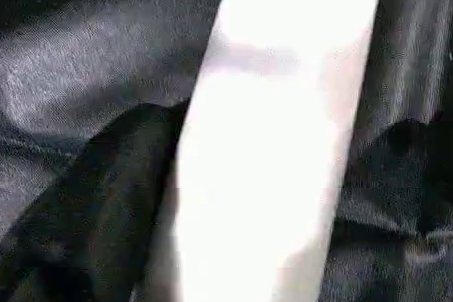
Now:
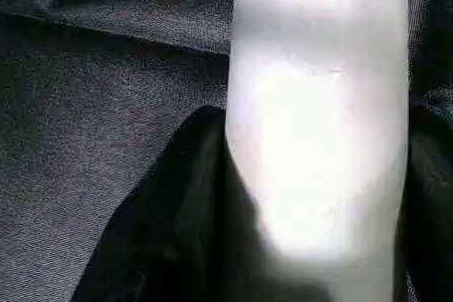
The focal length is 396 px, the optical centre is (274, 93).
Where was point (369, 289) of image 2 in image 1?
out of view
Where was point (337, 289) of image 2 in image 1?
out of view
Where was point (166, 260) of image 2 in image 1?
on the gripper
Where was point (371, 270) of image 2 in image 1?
out of view
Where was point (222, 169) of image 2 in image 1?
on the gripper
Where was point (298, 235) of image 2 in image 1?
out of view
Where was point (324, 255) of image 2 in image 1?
out of view
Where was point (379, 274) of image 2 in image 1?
out of view
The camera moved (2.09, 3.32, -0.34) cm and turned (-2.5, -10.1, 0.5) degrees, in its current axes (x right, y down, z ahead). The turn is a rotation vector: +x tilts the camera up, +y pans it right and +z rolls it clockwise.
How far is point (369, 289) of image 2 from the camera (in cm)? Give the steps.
Match in image 1: out of view, so can't triangulate
Depth by eye ≈ 7.3 cm
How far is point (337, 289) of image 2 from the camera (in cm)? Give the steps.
Match in image 1: out of view, so can't triangulate
Depth by eye ≈ 7.2 cm
